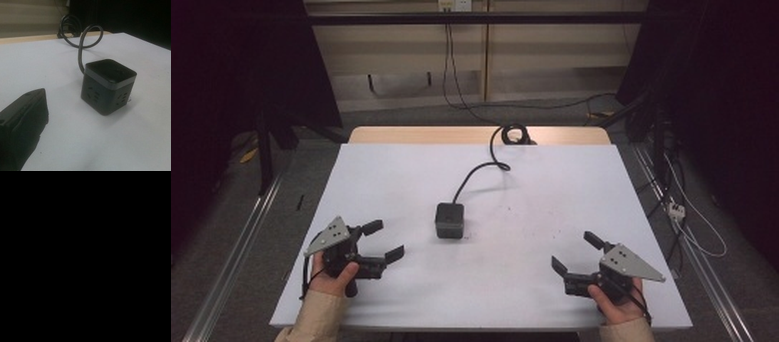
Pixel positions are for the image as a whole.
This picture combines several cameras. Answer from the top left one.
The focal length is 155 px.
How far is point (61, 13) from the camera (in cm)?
172.8
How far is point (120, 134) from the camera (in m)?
0.199
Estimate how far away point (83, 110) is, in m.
0.224
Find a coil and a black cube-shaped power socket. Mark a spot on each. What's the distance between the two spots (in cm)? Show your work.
Coil: at (72, 28), depth ~ 54.3 cm
Black cube-shaped power socket: at (107, 85), depth ~ 19.6 cm
Difference in the image plane ~ 22.8 cm
Depth difference = 54.3 - 19.6 = 34.7 cm
Total distance = sqrt(difference in the image plane**2 + depth difference**2) = sqrt(22.8**2 + 34.7**2) = 41.5 cm
